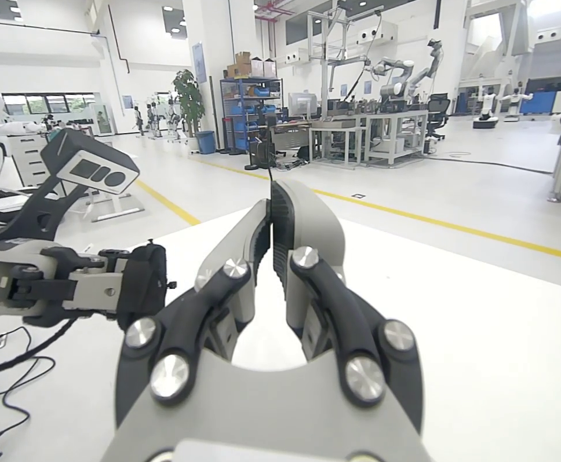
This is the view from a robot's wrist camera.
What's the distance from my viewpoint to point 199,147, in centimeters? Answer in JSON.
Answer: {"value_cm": 545.7}
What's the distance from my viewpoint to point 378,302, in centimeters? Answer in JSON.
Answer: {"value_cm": 46.4}
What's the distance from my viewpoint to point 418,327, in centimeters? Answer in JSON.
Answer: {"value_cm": 41.6}
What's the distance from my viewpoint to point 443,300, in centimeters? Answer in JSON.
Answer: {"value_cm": 46.3}
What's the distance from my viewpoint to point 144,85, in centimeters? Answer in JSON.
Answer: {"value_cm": 645.2}
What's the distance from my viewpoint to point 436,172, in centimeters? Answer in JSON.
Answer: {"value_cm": 351.8}
